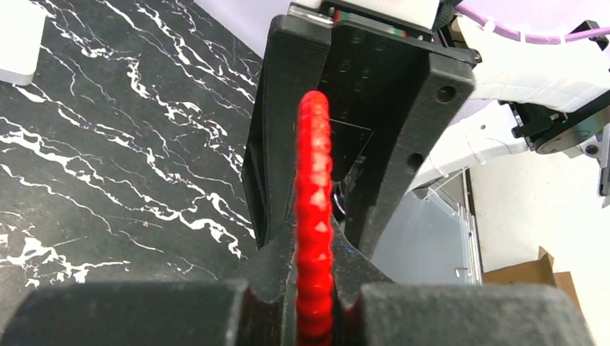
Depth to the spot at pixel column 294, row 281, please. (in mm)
78

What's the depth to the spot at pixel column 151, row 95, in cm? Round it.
51

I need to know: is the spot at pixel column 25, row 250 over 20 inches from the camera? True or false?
False

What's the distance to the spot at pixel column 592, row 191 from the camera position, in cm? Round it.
226

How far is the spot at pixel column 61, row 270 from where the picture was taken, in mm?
358

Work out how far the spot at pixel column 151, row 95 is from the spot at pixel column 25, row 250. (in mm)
251

